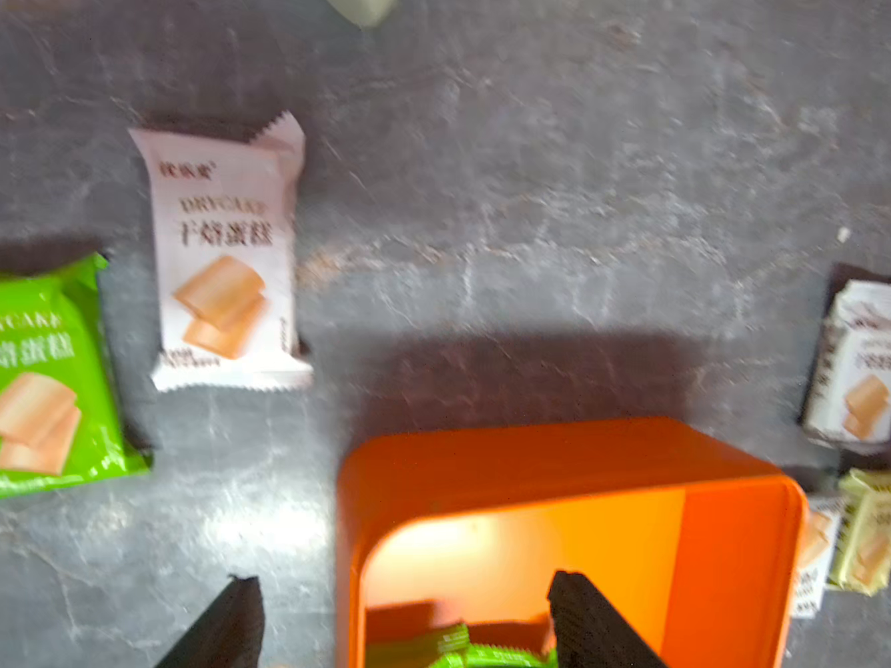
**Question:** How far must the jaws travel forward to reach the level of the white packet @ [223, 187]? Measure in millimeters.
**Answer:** 93 mm

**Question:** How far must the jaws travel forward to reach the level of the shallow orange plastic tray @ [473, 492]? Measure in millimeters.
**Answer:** 53 mm

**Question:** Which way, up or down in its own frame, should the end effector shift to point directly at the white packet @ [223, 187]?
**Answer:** up

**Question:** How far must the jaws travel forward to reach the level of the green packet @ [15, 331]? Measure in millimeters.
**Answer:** 67 mm

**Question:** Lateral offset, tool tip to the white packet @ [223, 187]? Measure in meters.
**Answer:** 0.062 m to the left

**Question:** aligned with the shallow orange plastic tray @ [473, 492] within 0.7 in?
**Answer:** nope

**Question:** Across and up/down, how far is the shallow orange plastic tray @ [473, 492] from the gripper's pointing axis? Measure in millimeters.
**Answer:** 22 mm to the right, 24 mm down

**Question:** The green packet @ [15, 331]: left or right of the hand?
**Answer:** left

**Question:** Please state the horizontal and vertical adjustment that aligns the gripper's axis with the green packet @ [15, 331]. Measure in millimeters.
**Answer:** 125 mm to the left, 27 mm up

